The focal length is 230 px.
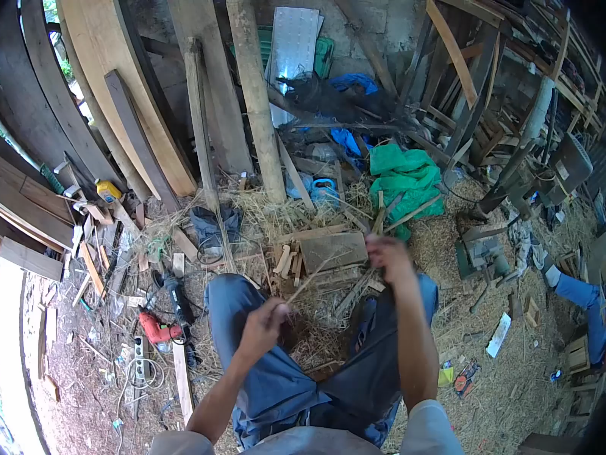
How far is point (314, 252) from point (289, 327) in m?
0.327

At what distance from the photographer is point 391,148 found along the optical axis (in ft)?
2.806

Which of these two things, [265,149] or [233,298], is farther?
[265,149]

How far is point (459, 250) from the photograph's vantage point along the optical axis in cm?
85.5

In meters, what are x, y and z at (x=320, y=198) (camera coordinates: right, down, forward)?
(0.072, -0.122, 0.975)

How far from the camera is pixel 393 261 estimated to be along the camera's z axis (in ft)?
1.389

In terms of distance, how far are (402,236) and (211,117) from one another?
0.952 metres

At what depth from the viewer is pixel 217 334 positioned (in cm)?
42.6

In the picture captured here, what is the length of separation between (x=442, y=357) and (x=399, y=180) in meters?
0.760

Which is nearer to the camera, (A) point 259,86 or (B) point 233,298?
(B) point 233,298

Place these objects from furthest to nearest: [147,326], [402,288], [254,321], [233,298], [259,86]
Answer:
[147,326], [259,86], [233,298], [402,288], [254,321]

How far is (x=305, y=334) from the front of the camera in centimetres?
80.9

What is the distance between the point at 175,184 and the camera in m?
1.036

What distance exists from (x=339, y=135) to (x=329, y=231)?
48.5cm

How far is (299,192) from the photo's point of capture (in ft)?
3.265

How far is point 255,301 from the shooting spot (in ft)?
1.584

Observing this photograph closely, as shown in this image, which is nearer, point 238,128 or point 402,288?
point 402,288

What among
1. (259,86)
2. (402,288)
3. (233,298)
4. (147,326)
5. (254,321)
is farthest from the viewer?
(147,326)

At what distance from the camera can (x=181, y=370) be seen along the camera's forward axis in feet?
2.360

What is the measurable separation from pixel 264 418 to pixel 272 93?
120.8 cm

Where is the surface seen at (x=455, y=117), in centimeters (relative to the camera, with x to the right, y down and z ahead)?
(96.9, -69.5, 111.9)

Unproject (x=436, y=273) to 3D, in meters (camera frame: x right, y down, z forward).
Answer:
(0.564, 0.189, 0.857)

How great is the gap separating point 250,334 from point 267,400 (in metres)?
0.190
